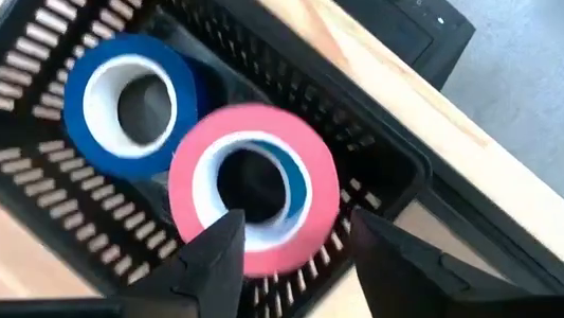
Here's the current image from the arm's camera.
- Given 30 centimeters, is the pink tape @ x=253, y=190 nearer the camera than that? Return a boolean.
- True
- Tell me the distance between the pink tape @ x=253, y=190 and the blue tape @ x=131, y=101. Give it in cm.
- Approximately 8 centimeters.
- How far back from the lens is the blue tape @ x=131, y=101? Give it in cm.
- Approximately 17 centimeters.
- Ranking pixel x=329, y=120 and pixel x=531, y=47 by distance from the camera, which comes out farther?
- Pixel x=531, y=47.
- What's the depth of pixel x=347, y=202 in this frame? Give it in cm.
- Approximately 14 centimeters.
- distance from camera to pixel x=270, y=317? Give it in cm.
- Approximately 13 centimeters.
- Find the depth of pixel x=163, y=59. Give it in cm.
- Approximately 14 centimeters.
- Pixel x=289, y=263 and pixel x=352, y=53: which of them is farther from the lens?
- Pixel x=352, y=53.
